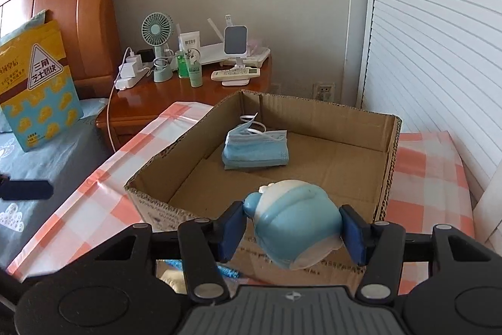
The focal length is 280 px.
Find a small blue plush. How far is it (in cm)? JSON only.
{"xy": [297, 221], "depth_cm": 11.6}
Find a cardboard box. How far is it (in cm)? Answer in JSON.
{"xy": [341, 149], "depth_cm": 41.2}
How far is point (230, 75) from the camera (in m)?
0.737
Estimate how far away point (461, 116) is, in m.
0.422
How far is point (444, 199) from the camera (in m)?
0.338
